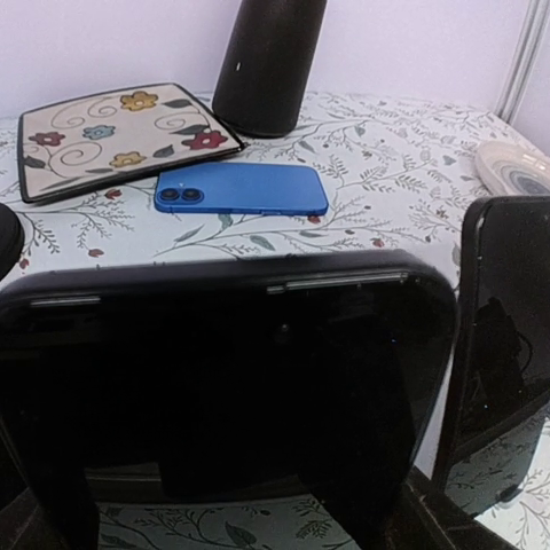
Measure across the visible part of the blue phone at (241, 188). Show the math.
Physical size ≈ 14.5 cm
Edges: (157, 186), (323, 190)
Apparent size = sqrt((323 - 157)^2 + (190 - 186)^2) = 166 px
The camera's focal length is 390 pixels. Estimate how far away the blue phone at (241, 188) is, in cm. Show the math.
Depth = focal length * physical size / apparent size = 390 * 14.5 / 166 = 34.1 cm
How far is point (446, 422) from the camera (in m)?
0.119
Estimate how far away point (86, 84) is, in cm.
45.5
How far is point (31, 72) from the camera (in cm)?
42.0
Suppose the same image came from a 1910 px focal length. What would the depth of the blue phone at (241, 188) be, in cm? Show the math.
Depth = focal length * physical size / apparent size = 1910 * 14.5 / 166 = 166.8 cm
